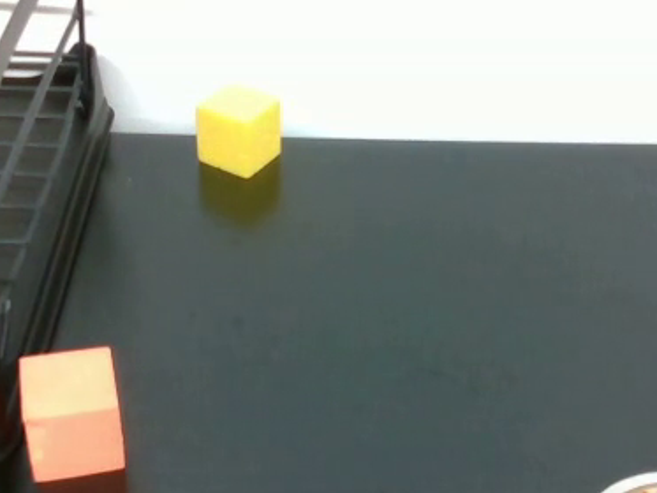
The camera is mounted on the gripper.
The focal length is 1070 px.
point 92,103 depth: 0.62 m.
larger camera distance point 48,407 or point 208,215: Point 208,215.
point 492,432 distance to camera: 0.46 m.
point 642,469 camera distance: 0.44 m.
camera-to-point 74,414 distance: 0.41 m.
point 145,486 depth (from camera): 0.42 m.
